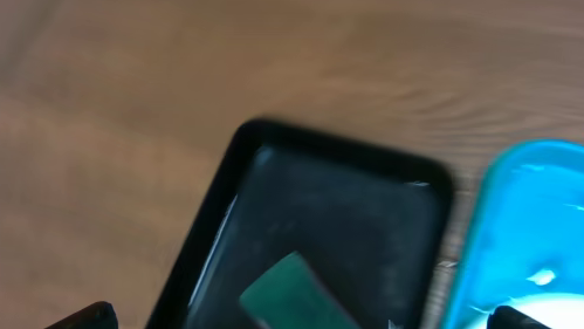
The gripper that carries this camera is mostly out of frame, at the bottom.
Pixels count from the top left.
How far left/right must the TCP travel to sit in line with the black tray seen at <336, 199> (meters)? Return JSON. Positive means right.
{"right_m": 0.029}

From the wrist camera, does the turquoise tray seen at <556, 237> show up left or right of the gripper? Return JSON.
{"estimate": "right"}

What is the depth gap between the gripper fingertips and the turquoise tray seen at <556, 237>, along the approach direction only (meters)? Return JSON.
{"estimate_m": 0.168}

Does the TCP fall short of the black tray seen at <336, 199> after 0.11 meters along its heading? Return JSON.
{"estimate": true}

